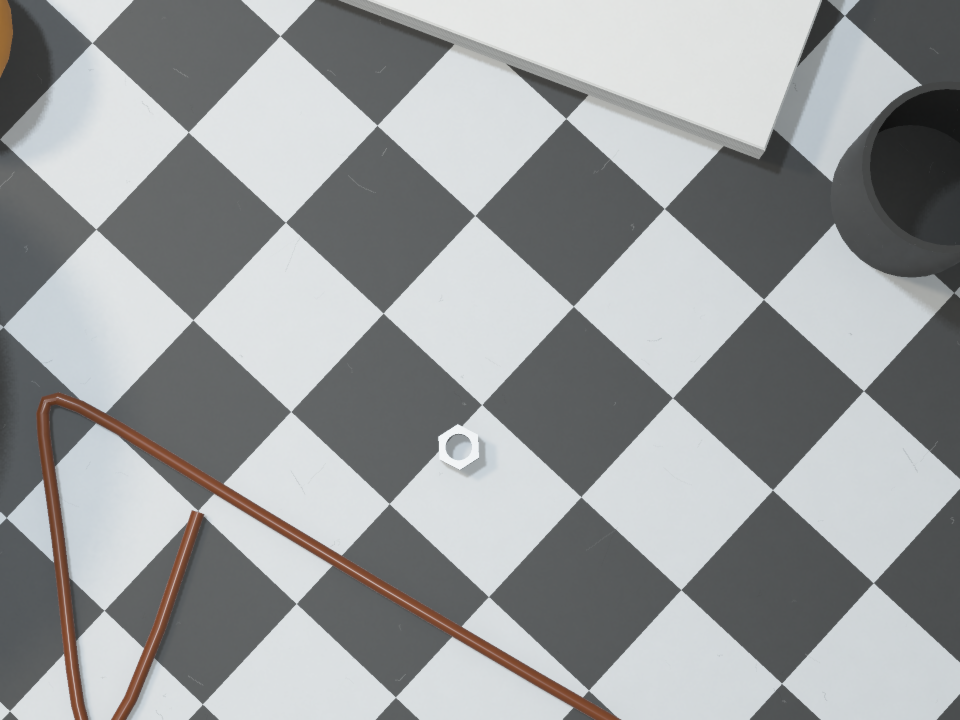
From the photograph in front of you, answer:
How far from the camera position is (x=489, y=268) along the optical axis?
88.2 cm

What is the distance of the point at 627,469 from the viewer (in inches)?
34.44

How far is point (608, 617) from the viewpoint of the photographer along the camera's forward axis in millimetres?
870

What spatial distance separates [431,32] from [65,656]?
29.6cm

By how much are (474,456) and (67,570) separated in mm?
172

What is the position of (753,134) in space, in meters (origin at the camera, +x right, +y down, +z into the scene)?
(0.111, -0.091, 0.864)

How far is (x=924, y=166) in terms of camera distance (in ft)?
2.889

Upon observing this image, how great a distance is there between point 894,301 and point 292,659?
0.287m

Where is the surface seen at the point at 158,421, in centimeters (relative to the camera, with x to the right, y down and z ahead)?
(-13.2, 2.5, 87.7)

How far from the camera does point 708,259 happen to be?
882 millimetres

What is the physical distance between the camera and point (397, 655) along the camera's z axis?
34.21 inches

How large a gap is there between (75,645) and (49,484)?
0.217 feet

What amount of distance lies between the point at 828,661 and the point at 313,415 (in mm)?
233

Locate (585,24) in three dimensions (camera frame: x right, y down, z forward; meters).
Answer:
(0.043, -0.137, 0.868)

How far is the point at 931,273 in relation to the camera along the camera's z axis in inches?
34.36

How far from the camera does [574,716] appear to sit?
0.867 metres

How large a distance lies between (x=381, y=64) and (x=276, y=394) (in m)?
0.144

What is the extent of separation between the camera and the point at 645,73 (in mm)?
867
